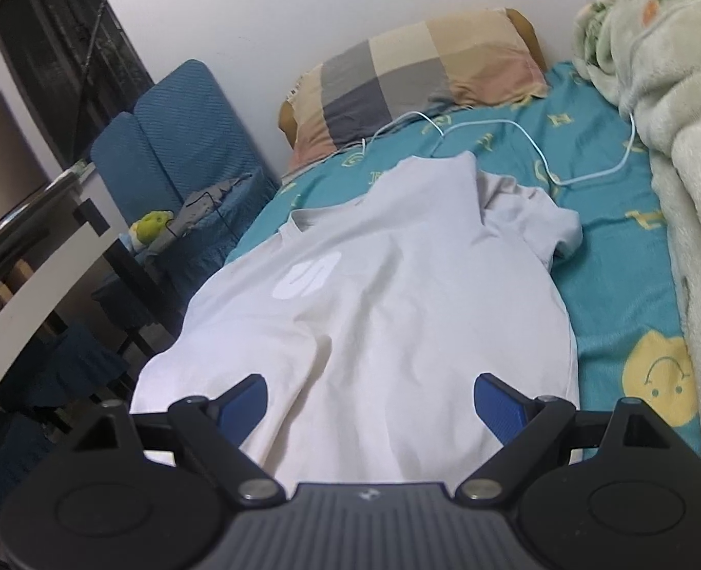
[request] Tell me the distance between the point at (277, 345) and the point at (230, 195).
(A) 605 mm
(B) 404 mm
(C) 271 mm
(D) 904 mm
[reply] (D) 904 mm
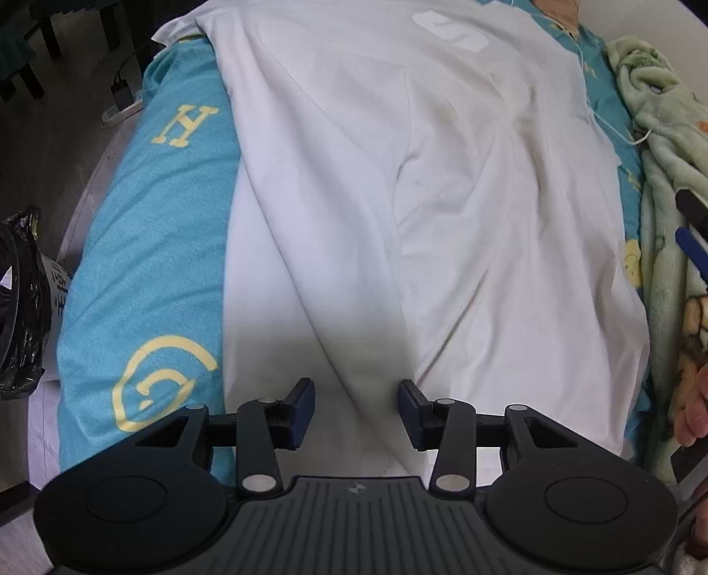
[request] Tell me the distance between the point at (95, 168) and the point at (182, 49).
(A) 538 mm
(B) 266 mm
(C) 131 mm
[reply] (A) 538 mm
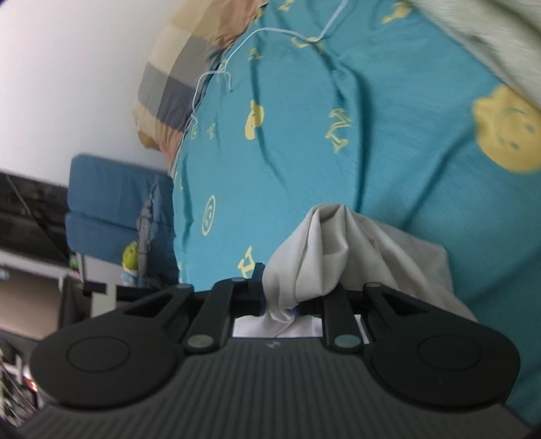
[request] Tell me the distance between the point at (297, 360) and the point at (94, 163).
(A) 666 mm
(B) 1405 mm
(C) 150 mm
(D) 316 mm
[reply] (B) 1405 mm
